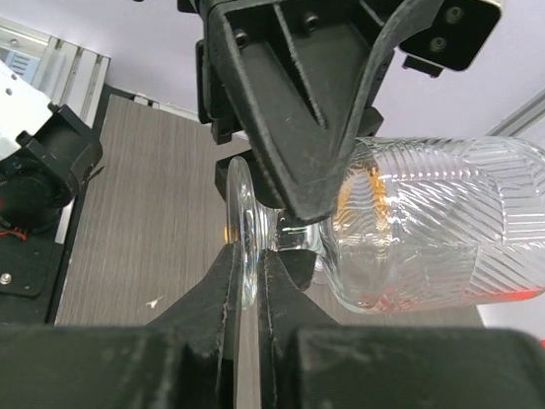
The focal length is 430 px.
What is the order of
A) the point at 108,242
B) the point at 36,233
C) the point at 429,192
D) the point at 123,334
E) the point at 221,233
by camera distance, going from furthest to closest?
the point at 221,233, the point at 108,242, the point at 36,233, the point at 429,192, the point at 123,334

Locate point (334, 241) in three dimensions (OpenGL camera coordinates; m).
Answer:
(0.021, -0.013, -0.149)

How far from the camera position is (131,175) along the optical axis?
22.71 inches

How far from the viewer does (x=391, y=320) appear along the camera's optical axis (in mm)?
678

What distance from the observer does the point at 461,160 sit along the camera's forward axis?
151 mm

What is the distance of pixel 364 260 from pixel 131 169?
1.635ft

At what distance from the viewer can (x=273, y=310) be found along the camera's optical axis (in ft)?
0.293

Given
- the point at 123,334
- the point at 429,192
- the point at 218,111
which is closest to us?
the point at 123,334

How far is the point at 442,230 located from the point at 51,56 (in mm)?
651

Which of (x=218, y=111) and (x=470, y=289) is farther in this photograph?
(x=218, y=111)

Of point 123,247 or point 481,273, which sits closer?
point 481,273

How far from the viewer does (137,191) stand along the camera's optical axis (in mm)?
568

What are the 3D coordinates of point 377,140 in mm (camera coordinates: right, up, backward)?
(40, 24, -163)

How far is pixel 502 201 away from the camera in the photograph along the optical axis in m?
0.144

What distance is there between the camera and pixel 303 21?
0.162 metres

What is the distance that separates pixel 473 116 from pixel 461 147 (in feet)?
2.503

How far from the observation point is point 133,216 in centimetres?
54.4

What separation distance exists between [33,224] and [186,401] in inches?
18.31

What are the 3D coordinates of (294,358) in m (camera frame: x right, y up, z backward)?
(0.002, -0.013, -0.036)

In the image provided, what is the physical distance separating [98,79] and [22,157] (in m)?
0.321

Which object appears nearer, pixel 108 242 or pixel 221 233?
pixel 108 242

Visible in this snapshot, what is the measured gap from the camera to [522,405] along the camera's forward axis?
3.1 cm

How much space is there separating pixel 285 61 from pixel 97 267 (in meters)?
0.405
